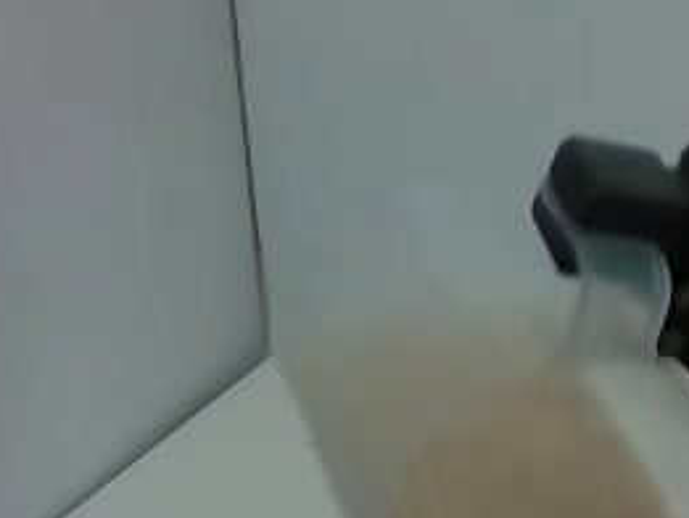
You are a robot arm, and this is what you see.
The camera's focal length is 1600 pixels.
Looking through the camera, the surface at 339,225 is about 87.7 centimetres away.
From the lens, the surface at 254,85 is about 87.1 centimetres away.
The camera is separated from the surface at 368,307 by 88.7 centimetres.
The distance between the lens and the surface at 529,46 is 81.0 centimetres.
From where the picture was taken, the surface at 405,159 is about 85.2 centimetres away.
